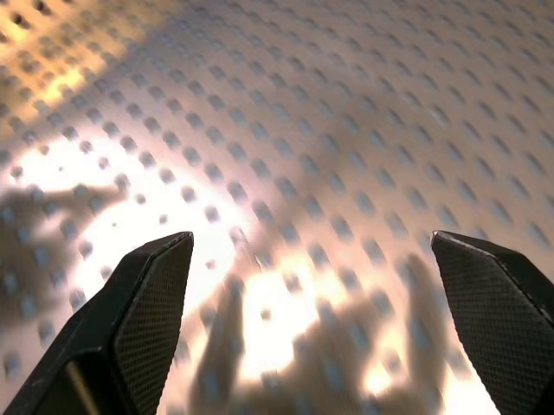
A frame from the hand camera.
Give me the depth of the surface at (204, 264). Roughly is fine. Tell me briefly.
Its depth is about 137mm.

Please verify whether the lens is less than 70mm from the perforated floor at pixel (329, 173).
nope

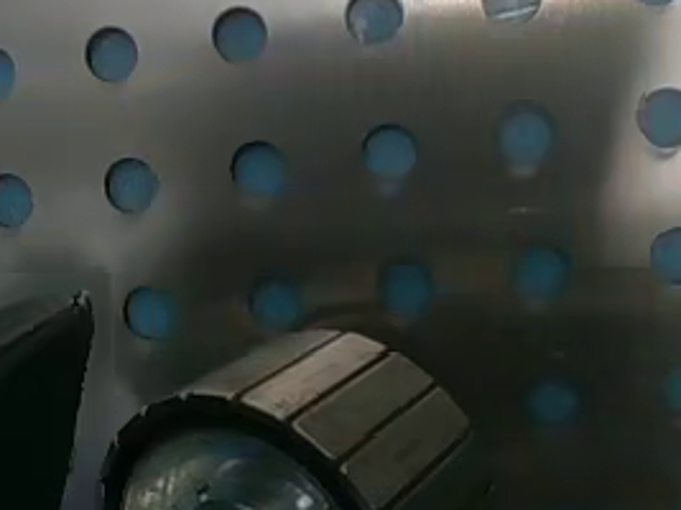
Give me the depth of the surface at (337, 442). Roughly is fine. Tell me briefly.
Its depth is about 89mm.

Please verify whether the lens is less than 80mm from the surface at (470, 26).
nope

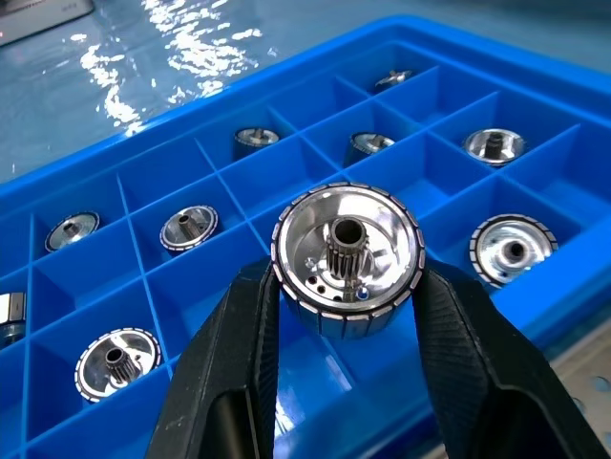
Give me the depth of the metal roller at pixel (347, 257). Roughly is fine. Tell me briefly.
Its depth is about 88mm.

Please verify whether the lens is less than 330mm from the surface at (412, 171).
yep

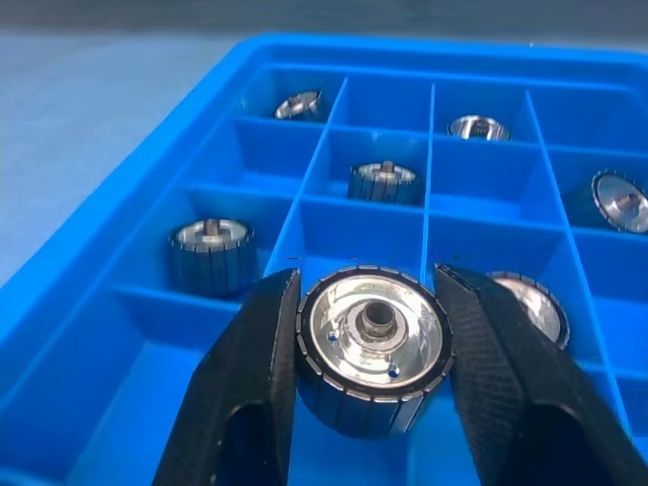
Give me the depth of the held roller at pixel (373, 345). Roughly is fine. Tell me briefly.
Its depth is about 89mm.

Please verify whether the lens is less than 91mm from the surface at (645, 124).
nope

